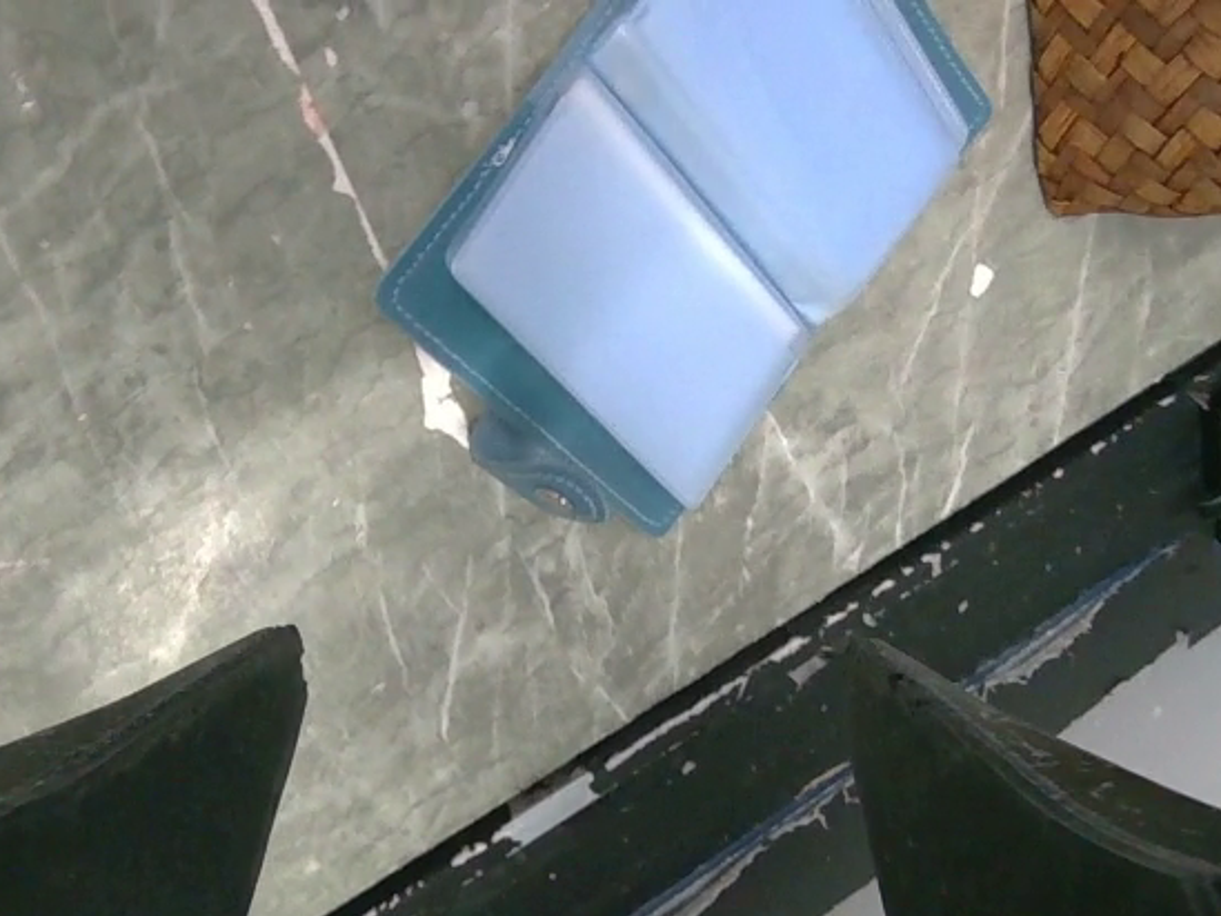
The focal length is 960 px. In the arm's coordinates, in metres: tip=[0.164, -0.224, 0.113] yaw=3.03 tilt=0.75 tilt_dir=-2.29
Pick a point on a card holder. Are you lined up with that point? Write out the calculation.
Card holder: at (686, 201)
Where the gripper would land if lowered vertically: (388, 500)
Gap right in the image ≈ 0.073 m
Gap up in the image ≈ 0.072 m
Image right, in the arm's axes = (cos(yaw), sin(yaw)) = (cos(3.03), sin(3.03)) = (-0.994, 0.111)
Image up, in the arm's axes = (-sin(yaw), cos(yaw)) = (-0.111, -0.994)
Move = gap right * image right + gap up * image up = 0.073 * (-0.994, 0.111) + 0.072 * (-0.111, -0.994) = (-0.081, -0.063) m
New position = tip + move = (0.164, -0.224) + (-0.081, -0.063) = (0.083, -0.287) m
Distance to move = sqrt((-0.081)^2 + (-0.063)^2) = 0.103 m
Lined up (within 0.02 m)? 0.103 >= 0.02, so no
